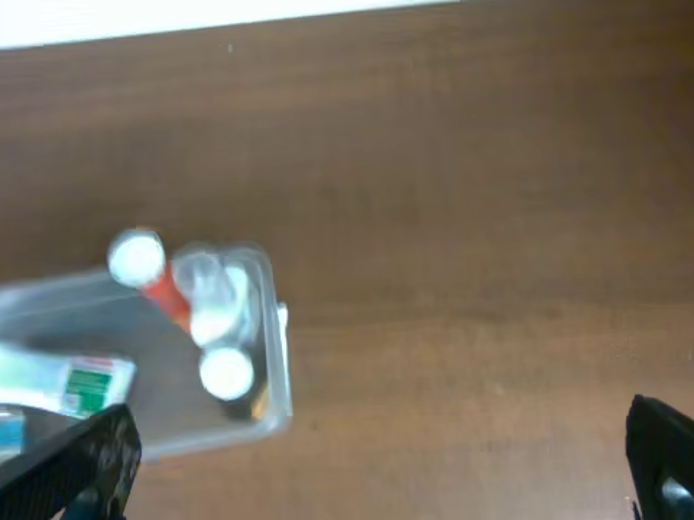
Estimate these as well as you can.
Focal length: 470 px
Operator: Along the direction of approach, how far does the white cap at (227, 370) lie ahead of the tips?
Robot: approx. 163 millimetres
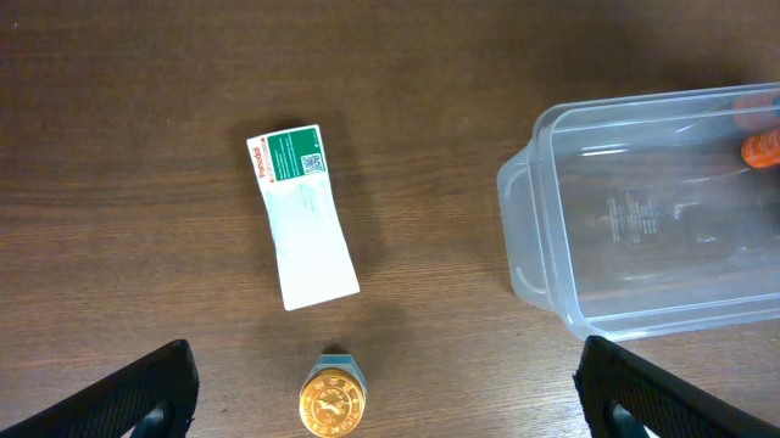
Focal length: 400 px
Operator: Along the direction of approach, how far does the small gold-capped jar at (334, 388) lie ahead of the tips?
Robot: approx. 96 millimetres
